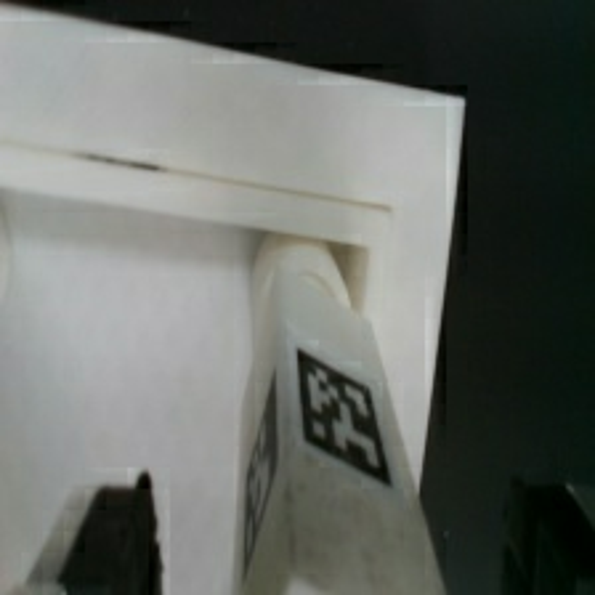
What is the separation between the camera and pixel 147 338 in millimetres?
152

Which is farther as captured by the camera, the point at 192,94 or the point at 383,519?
the point at 192,94

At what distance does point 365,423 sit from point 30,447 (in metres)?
0.128

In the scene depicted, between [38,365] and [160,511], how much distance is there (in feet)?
0.174

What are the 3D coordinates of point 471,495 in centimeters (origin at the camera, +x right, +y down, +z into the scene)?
(7.5, 5.1, 18.6)

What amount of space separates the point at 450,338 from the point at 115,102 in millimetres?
131

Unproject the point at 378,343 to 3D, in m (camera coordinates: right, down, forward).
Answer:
(0.025, 0.009, 0.135)

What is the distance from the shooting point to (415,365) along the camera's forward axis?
138 millimetres

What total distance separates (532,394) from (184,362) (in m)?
0.146

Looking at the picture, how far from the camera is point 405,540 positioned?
0.076 m

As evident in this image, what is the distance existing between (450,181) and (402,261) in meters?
0.020

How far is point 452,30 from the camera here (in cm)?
15.1

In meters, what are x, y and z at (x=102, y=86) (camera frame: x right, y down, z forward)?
(-0.053, -0.031, 0.113)

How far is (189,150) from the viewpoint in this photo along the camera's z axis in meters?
0.118

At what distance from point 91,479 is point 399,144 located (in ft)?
0.426

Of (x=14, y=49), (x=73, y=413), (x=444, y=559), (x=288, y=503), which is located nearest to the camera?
(x=288, y=503)

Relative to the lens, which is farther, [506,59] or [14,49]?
[506,59]

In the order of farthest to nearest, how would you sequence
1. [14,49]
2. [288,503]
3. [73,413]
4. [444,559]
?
[444,559]
[73,413]
[14,49]
[288,503]

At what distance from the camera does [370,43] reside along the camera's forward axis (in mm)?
148

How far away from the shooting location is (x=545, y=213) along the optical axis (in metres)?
0.168

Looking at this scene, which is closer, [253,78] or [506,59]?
[253,78]

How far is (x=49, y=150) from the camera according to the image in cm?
11.4

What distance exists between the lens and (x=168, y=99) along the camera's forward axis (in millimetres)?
115
